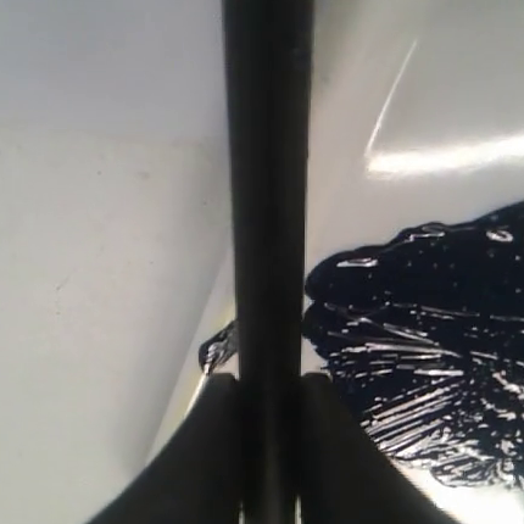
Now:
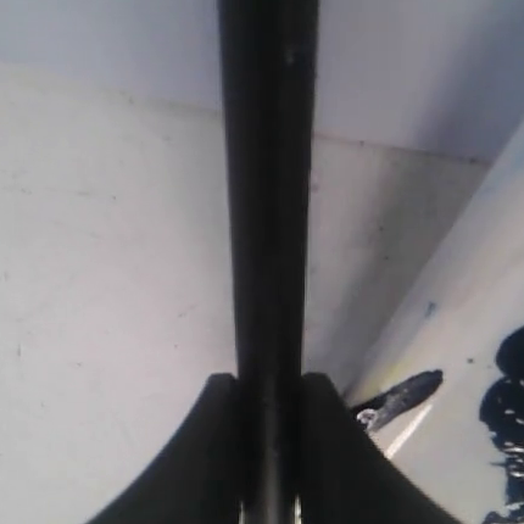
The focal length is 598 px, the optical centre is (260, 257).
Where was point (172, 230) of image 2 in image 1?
[40, 221]
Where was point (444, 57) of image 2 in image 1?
[223, 77]
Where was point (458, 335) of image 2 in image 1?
hidden
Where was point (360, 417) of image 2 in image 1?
[212, 349]
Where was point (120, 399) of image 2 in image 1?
[19, 364]
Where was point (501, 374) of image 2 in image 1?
[311, 301]
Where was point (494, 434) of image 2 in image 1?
[315, 346]
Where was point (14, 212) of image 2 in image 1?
out of view
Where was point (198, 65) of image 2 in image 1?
[37, 90]
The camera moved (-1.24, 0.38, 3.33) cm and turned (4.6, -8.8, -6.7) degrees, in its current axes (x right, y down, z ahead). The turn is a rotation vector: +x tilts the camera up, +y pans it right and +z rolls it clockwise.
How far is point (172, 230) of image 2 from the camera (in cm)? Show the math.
In image 1: (40, 221)
Lens distortion: small
With the camera's turn undone = (40, 221) rotated by (-4.6, 8.8, 6.7) degrees = (142, 250)
Parallax in x = 142 − 172 = -30 px
Pixels from centre = 142 − 260 = -118 px
Depth = (focal length × move right − pixels from centre × move ahead) / parallax = (598 × (-1.24) − (-118) × 3.33) / (-30) = (-741.52 − (-392.94)) / (-30) = -348.58 / (-30) = 11.6 cm
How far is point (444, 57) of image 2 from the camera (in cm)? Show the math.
In image 1: (223, 77)
Lens distortion: small
With the camera's turn undone = (223, 77) rotated by (-4.6, 8.8, 6.7) degrees = (333, 130)
Parallax in x = 333 − 444 = -111 px
Pixels from centre = 333 − 260 = 73 px
Depth = (focal length × move right − pixels from centre × move ahead) / parallax = (598 × (-1.24) − 73 × 3.33) / (-111) = (-741.52 − 243.09) / (-111) = -984.61 / (-111) = 8.9 cm
